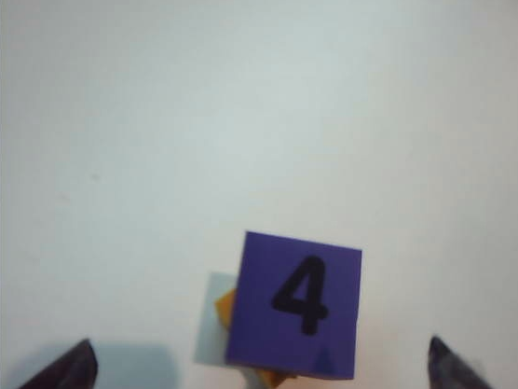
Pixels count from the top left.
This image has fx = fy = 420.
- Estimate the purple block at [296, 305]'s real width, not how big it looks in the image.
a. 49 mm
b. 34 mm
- a
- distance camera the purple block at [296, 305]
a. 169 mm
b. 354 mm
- a
